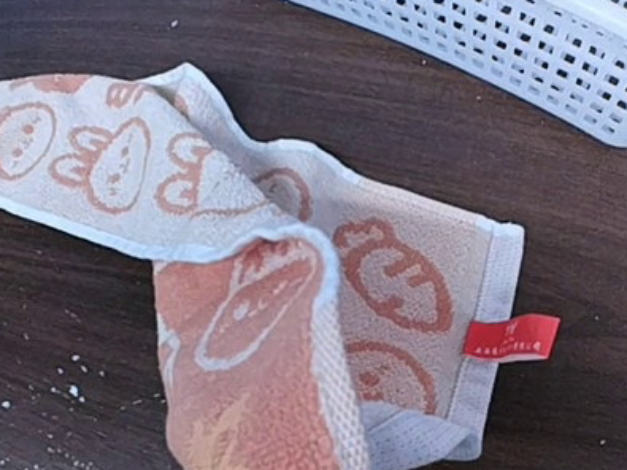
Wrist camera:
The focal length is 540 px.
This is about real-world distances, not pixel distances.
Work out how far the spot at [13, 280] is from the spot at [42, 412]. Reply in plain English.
Just about 7.3 centimetres.
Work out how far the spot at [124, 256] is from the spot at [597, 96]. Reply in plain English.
Just about 23.3 centimetres.
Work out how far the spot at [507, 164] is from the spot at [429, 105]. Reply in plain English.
Just about 5.1 centimetres.
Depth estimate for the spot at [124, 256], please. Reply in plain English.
Looks like 25.0 centimetres.
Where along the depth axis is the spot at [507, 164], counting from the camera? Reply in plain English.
Depth: 25.3 centimetres.
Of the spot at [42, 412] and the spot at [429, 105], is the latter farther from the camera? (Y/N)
Y
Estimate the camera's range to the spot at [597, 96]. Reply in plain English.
The spot at [597, 96] sits about 21.4 centimetres away.
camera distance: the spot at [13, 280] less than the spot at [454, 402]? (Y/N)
N
